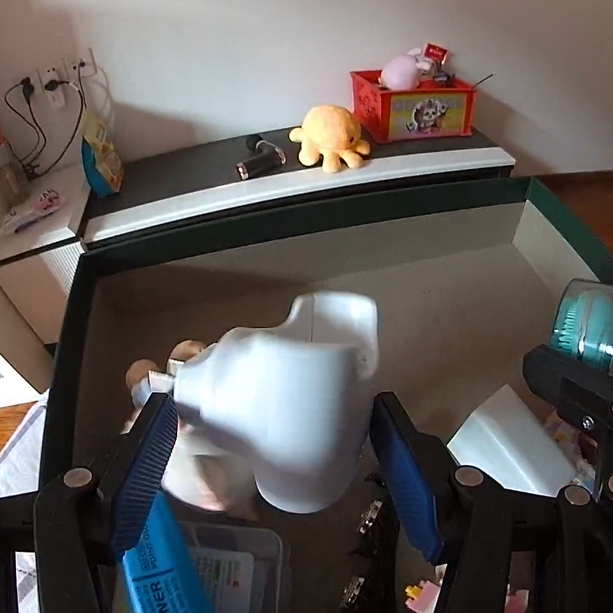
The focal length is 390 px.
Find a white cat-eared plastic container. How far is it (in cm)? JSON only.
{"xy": [284, 400], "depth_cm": 9.3}
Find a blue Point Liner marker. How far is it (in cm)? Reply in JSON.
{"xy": [176, 610], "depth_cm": 8.5}
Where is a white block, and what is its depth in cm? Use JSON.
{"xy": [510, 441], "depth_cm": 11.3}
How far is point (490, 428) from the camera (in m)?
0.119
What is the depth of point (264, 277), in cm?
21.7
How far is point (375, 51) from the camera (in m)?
0.972
